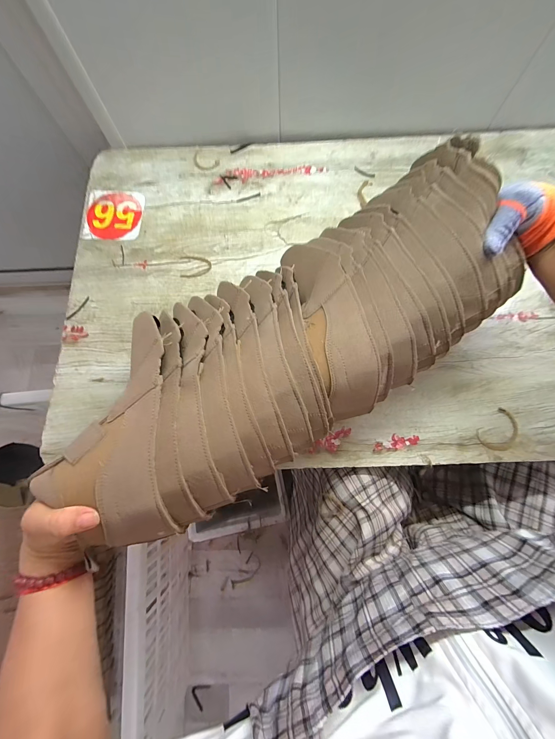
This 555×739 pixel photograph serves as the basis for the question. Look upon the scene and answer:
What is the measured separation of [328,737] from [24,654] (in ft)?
0.840

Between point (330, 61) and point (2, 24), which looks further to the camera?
point (330, 61)

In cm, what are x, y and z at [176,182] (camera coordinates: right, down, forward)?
(-19.1, -35.3, 52.1)

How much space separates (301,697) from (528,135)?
35.72 inches

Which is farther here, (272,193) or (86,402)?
(272,193)

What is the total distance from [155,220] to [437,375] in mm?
543

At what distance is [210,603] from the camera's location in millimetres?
800

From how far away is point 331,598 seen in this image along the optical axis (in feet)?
1.211

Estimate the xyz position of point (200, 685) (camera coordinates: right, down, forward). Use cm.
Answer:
(-20.8, 85.6, 74.7)

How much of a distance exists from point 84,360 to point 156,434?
282mm

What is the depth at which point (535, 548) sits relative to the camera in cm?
21.8

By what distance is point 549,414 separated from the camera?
0.393 metres

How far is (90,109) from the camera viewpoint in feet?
1.570

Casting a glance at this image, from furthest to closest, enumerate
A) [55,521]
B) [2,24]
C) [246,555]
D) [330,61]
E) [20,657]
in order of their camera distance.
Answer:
1. [246,555]
2. [330,61]
3. [2,24]
4. [20,657]
5. [55,521]

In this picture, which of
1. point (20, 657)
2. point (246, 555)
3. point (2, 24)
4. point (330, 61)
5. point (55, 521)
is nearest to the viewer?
point (55, 521)

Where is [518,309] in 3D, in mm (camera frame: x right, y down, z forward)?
(385, -95, 441)

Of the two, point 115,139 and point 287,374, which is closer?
point 287,374

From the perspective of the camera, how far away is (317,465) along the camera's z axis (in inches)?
15.16

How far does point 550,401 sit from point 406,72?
0.712 metres

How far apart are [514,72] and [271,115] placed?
419 millimetres

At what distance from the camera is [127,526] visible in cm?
23.1

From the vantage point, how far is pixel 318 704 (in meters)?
0.190

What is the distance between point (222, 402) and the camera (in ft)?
0.801
